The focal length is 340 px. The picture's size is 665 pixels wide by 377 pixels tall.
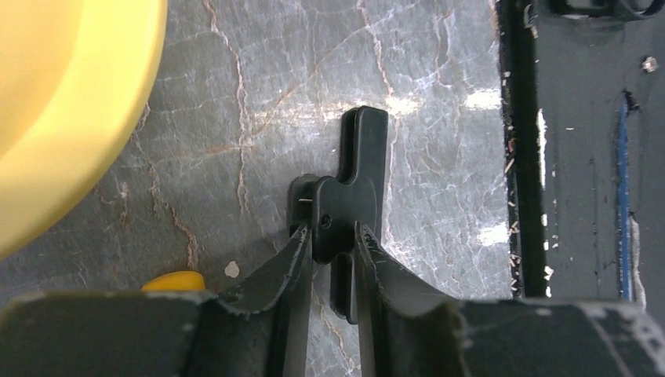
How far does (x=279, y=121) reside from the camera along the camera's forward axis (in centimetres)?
15.4

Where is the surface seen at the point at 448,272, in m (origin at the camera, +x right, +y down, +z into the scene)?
(0.059, 0.045, 0.182)

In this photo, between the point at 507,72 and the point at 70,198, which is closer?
the point at 70,198

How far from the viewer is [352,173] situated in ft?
0.493

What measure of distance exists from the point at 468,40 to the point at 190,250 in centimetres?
17.2

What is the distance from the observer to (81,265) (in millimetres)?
136

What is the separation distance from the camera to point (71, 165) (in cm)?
6.3

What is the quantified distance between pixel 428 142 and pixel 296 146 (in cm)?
6.8

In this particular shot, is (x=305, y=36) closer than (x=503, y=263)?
Yes

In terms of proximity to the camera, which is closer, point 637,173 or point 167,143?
point 167,143

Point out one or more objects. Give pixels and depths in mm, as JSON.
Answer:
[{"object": "flat black clip", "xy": [364, 150], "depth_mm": 149}]

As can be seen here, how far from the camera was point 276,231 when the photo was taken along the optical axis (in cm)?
15.6

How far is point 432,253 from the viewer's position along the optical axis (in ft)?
0.587

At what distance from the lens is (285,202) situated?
6.16 inches

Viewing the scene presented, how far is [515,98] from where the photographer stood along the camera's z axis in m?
0.194

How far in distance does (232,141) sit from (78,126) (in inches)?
3.46

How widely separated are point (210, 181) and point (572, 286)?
0.710 feet

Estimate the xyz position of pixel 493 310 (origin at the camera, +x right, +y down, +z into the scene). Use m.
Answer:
(0.015, 0.012, 0.033)
